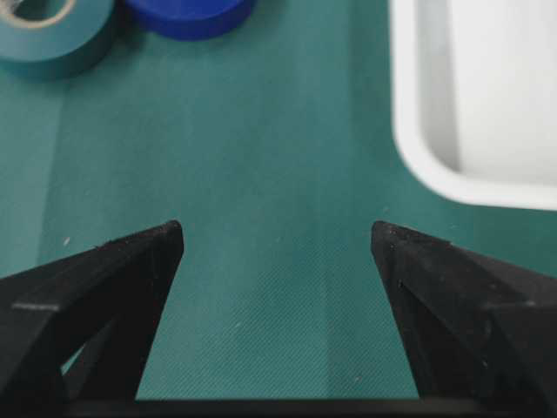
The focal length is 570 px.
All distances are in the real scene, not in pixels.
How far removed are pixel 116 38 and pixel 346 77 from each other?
115 millimetres

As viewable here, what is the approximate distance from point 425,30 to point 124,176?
0.166 m

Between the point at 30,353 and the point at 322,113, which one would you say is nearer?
the point at 30,353

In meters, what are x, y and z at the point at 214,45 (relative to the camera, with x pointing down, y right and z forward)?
(-0.085, -0.030, 0.280)

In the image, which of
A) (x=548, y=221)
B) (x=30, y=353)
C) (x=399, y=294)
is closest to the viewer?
(x=30, y=353)

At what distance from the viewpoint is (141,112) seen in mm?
268

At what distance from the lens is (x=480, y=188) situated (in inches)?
9.01

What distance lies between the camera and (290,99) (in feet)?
0.902

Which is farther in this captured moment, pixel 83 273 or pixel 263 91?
pixel 263 91

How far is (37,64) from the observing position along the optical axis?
9.92 inches

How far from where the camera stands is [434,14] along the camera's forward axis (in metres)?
0.290

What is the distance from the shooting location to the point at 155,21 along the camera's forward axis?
0.870 feet

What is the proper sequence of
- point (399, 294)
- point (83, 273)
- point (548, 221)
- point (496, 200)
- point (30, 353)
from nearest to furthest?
point (30, 353) < point (83, 273) < point (399, 294) < point (496, 200) < point (548, 221)

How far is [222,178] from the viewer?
26.2 cm

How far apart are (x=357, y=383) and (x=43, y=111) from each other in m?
0.189

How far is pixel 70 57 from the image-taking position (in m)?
0.255

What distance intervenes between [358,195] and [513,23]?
128 mm

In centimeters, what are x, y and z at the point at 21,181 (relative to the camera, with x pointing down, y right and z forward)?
(-1.6, -11.4, 25.5)

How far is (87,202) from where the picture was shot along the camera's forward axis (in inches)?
10.01

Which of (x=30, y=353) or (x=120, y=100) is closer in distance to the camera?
(x=30, y=353)

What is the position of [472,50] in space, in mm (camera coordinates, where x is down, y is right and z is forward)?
(-85, 100, 287)
